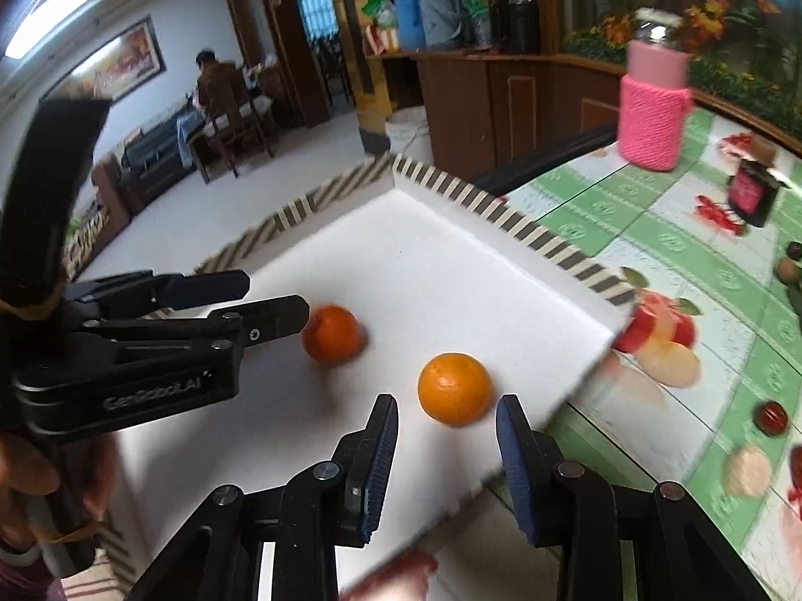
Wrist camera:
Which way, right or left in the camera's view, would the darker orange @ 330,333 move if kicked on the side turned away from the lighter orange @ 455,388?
right

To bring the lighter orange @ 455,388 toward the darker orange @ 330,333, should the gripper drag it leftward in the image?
yes

